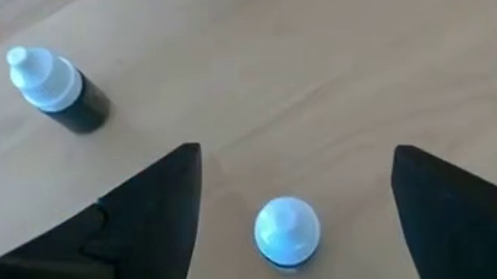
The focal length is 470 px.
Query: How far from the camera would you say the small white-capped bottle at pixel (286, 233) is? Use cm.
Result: 14.1
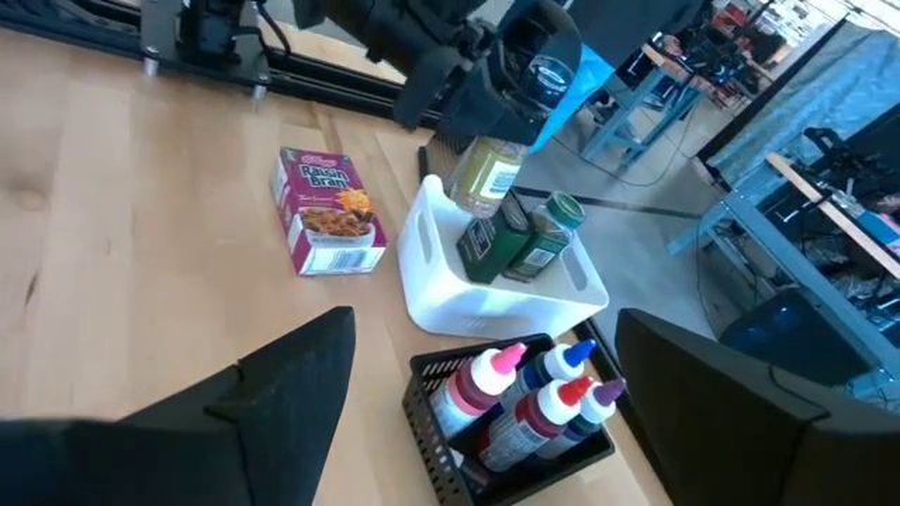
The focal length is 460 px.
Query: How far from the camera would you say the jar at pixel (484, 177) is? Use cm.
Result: 38.7
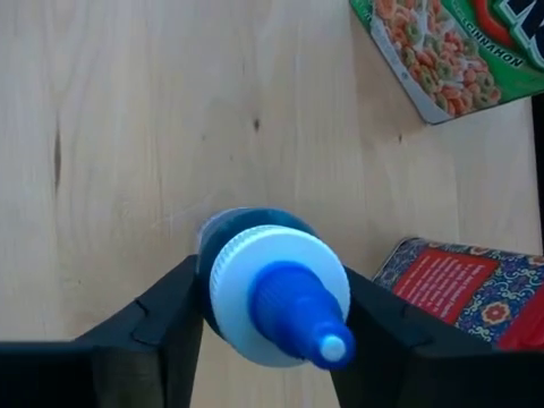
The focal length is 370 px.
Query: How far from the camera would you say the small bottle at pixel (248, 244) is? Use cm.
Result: 7.0
